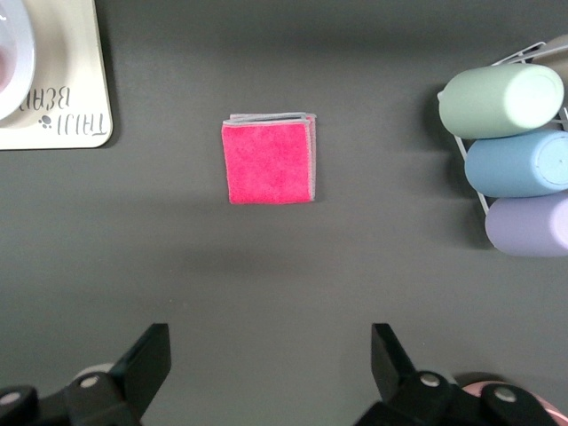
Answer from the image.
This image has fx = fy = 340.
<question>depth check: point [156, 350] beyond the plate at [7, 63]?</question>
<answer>no</answer>
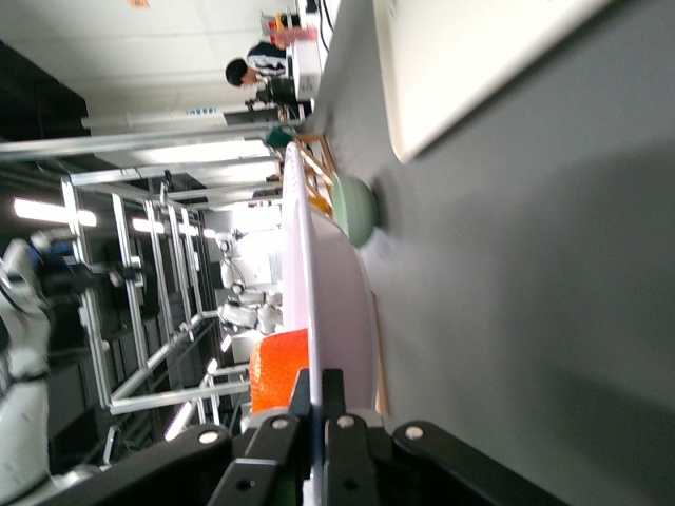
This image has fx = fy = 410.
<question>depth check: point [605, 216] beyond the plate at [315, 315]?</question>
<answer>yes</answer>
